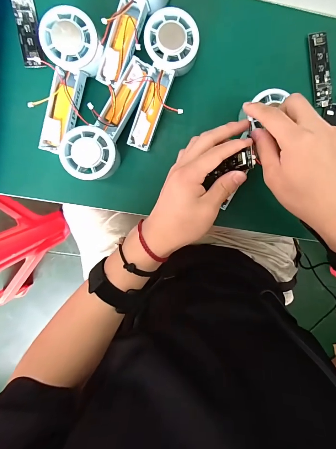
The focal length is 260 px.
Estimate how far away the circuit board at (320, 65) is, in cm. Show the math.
Opposite edges: (316, 32), (323, 108)
Actual span ≈ 10.0 cm
Apparent span = sqrt((323 - 316)^2 + (108 - 32)^2) = 76 px
Depth = focal length * actual span / apparent span = 260 * 10.0 / 76 = 34.2 cm
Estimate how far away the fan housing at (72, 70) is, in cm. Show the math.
Opposite edges: (57, 6), (57, 153)
Actual span ≈ 17.1 cm
Apparent span = 153 - 6 = 147 px
Depth = focal length * actual span / apparent span = 260 * 17.1 / 147 = 30.2 cm
